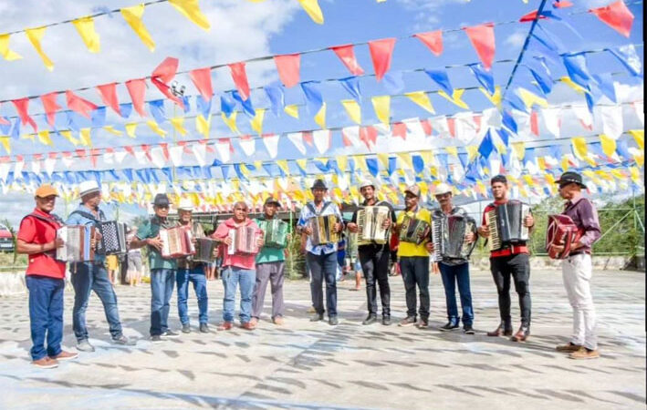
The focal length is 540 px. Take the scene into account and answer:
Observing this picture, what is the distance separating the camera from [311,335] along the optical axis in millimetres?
6340

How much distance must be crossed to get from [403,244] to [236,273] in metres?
2.18

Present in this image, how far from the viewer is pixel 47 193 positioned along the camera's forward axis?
5059mm

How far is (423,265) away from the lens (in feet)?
22.5

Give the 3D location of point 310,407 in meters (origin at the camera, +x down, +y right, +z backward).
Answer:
(1.37, -0.09, -3.64)

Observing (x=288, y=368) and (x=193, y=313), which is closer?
(x=288, y=368)

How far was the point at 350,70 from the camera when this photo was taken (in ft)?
23.1

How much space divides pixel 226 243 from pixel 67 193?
57.0 feet

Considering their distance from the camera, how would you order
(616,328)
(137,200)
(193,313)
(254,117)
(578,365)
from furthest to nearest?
(137,200) → (254,117) → (193,313) → (616,328) → (578,365)

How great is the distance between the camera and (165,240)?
6324 millimetres

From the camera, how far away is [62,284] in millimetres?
5188

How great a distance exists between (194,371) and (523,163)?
12.7m

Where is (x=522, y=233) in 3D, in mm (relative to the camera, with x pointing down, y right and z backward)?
(306, 2117, -5758)

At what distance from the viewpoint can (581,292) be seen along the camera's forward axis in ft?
16.3

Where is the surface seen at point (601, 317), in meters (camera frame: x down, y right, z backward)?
(1.55, 3.83, -7.44)

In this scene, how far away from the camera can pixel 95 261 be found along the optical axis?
18.5 feet

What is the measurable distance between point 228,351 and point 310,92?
4.64 metres

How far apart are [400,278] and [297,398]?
44.2 ft

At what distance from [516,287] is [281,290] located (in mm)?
3161

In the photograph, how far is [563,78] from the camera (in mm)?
8523

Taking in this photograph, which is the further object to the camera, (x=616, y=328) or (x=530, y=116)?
(x=530, y=116)

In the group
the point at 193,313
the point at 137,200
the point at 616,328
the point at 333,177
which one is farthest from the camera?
the point at 137,200
